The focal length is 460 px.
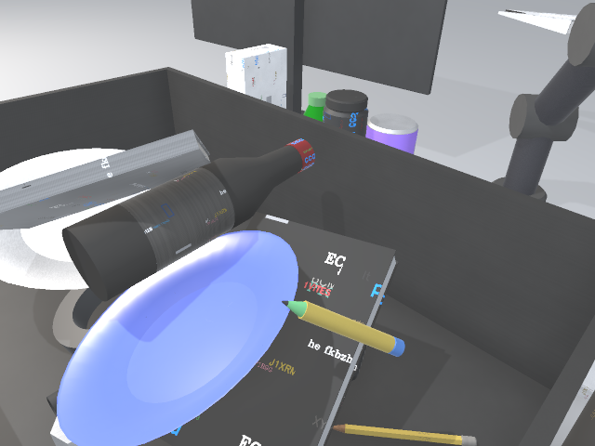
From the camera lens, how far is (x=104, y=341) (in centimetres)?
35.8

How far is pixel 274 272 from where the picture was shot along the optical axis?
331 mm

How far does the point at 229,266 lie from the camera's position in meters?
0.376

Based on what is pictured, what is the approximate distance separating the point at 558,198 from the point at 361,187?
40.8cm

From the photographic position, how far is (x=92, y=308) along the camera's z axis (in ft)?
1.534

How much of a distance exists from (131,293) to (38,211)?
9.8cm

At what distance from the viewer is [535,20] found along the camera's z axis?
736 mm

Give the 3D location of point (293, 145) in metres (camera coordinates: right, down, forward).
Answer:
(-0.004, -0.075, 0.444)

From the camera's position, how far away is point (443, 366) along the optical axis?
430mm

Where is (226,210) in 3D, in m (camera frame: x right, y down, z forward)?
(-0.058, -0.010, 0.371)

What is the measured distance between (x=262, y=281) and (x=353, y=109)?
345 mm

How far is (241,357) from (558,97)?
1.552ft

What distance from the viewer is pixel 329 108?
61.9cm

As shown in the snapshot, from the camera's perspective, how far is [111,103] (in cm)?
60.7

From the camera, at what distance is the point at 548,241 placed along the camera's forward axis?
35.9 centimetres

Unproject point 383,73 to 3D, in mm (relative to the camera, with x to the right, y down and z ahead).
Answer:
(136, -236, 725)
